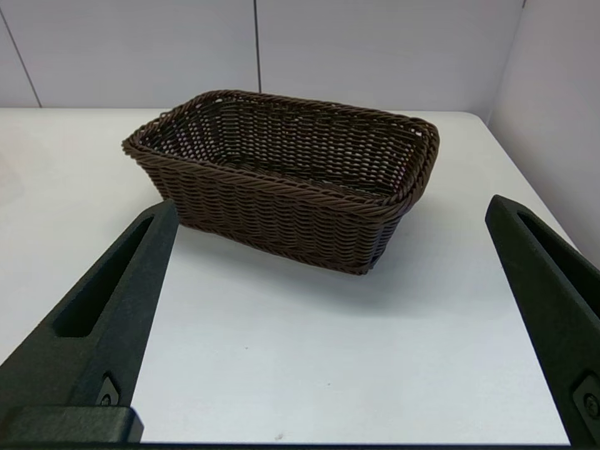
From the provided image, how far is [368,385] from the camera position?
0.29 m

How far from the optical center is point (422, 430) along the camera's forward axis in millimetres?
269

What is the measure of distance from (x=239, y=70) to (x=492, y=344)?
53.8 cm

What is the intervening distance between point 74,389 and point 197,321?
0.935 ft

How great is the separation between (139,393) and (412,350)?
8.22 inches

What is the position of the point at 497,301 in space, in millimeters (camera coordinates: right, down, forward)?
(174, 67, 355)

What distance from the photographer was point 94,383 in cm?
7.1

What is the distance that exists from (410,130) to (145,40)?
447 mm

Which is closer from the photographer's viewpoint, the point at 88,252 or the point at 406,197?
the point at 406,197

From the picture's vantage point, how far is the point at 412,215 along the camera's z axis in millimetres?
452

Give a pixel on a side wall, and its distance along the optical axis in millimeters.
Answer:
(592, 124), 428 millimeters

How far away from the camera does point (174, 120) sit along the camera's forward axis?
456mm

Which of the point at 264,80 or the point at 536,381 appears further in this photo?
the point at 264,80

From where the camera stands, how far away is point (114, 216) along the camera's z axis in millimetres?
455

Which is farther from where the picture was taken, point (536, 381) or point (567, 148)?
point (567, 148)

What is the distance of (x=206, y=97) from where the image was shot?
49.7 cm

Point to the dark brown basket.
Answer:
[284,175]

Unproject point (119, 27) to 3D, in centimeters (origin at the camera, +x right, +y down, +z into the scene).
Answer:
(-27.7, -30.3, 61.3)

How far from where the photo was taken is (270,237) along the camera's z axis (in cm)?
38.8
